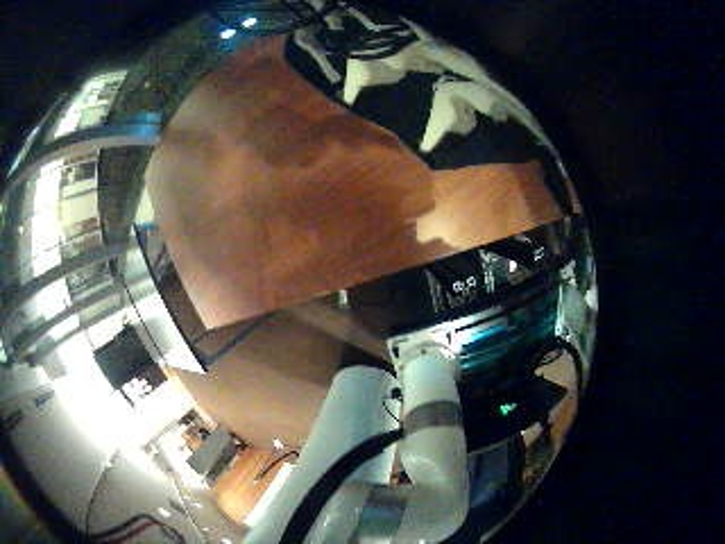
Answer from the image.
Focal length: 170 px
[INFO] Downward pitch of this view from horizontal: 74°
